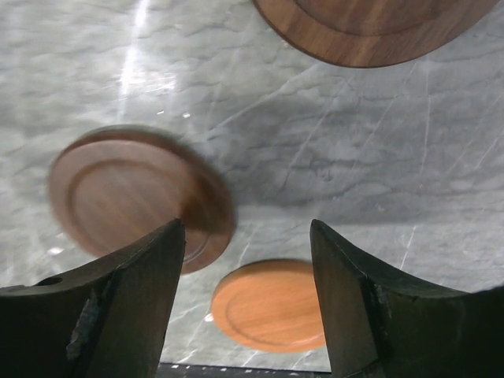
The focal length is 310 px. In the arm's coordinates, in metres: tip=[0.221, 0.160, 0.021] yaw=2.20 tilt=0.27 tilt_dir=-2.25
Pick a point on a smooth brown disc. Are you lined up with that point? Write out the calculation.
Smooth brown disc: pixel (121, 183)
Going straight down, the gripper lands at: (248, 214)
Gap right in the image ≈ -0.057 m
Gap up in the image ≈ 0.022 m
Image right, in the arm's axes = (cos(yaw), sin(yaw)) = (cos(2.20), sin(2.20)) = (-0.589, 0.808)
Image up, in the arm's axes = (-sin(yaw), cos(yaw)) = (-0.808, -0.589)
Move = gap right · image right + gap up · image up = -0.057 · (-0.589, 0.808) + 0.022 · (-0.808, -0.589) = (0.016, -0.059) m
Target = tip + move = (0.221, 0.160) + (0.016, -0.059) = (0.237, 0.101) m
Length of the move = √(0.016² + (-0.059)²) = 0.061 m
Lined up (within 0.02 m)? 0.061 ≥ 0.02, so no
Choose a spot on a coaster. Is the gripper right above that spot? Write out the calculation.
Coaster: pixel (356, 33)
Going straight down, the gripper lands at: (248, 214)
Gap right in the image ≈ 0.038 m
Gap up in the image ≈ 0.085 m
Image right, in the arm's axes = (cos(yaw), sin(yaw)) = (cos(2.20), sin(2.20)) = (-0.589, 0.808)
Image up, in the arm's axes = (-sin(yaw), cos(yaw)) = (-0.808, -0.589)
Move = gap right · image right + gap up · image up = 0.038 · (-0.589, 0.808) + 0.085 · (-0.808, -0.589) = (-0.091, -0.019) m
Target = tip + move = (0.221, 0.160) + (-0.091, -0.019) = (0.130, 0.141) m
Length of the move = √((-0.091)² + (-0.019)²) = 0.093 m
Lined up (within 0.02 m)? 0.093 ≥ 0.02, so no
